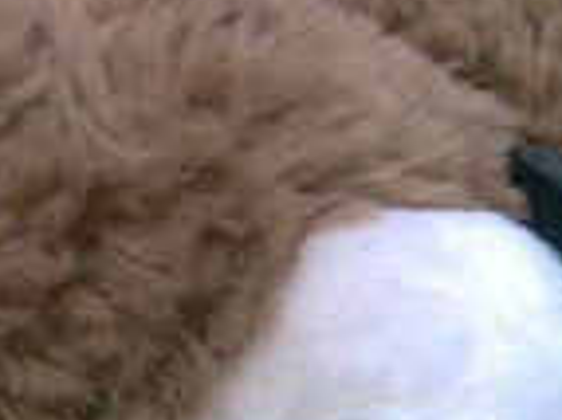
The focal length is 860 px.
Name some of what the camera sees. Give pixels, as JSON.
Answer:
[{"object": "white muzzle", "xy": [426, 394]}]

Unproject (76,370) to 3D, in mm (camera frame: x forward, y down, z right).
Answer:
(72, 14, -17)

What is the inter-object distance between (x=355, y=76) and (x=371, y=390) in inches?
1.38

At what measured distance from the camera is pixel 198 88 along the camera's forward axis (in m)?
0.085

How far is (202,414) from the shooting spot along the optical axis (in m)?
0.072

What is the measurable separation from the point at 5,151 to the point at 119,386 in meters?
0.025

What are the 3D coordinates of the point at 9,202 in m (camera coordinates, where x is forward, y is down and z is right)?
(0.077, -0.001, -0.025)

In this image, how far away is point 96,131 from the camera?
3.17 inches

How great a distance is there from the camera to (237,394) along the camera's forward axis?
73 millimetres

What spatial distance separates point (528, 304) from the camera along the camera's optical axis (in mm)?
80

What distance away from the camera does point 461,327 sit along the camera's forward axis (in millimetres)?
77

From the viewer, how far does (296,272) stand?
7.9 cm

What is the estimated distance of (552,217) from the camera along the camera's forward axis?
0.311 ft

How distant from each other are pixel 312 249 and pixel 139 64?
2.5 centimetres
